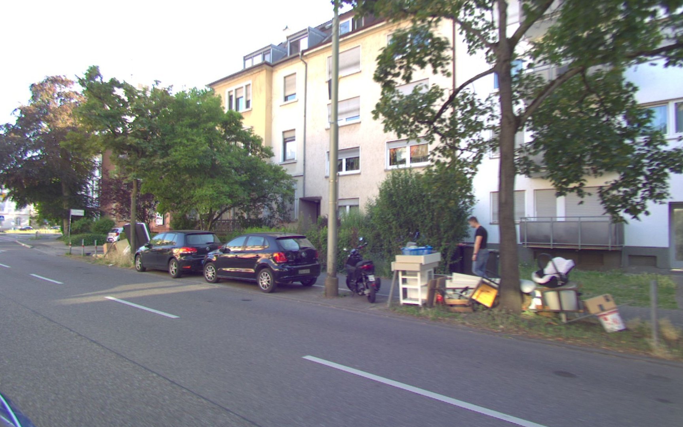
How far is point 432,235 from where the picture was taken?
11.4 m

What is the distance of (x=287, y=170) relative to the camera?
2502 centimetres

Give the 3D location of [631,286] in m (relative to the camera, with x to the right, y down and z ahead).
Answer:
(7.79, 1.93, 11.01)

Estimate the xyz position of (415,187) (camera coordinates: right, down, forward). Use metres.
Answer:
(2.16, -0.75, 11.75)

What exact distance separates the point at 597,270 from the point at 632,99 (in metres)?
8.79

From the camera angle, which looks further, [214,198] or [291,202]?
[291,202]

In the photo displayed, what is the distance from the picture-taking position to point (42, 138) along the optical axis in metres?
37.0

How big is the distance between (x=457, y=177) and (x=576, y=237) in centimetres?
726

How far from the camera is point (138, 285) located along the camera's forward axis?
1055 cm

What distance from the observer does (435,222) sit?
11497mm

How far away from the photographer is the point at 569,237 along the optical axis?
14.2 meters

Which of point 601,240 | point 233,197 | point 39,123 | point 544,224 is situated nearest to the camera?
point 601,240

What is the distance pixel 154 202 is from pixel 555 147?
21.7m

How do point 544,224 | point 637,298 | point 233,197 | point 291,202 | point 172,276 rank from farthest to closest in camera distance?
point 291,202
point 233,197
point 544,224
point 172,276
point 637,298

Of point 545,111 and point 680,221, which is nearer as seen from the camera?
point 545,111

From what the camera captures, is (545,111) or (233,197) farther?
(233,197)

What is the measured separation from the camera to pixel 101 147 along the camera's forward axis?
49.8 feet

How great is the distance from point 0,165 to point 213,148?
31678 millimetres

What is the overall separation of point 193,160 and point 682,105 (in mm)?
17580

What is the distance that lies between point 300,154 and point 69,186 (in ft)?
101

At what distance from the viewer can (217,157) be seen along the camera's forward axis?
16.8 m

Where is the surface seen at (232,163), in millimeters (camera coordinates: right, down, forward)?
(-4835, -2140, 17280)

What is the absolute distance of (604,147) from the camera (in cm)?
775
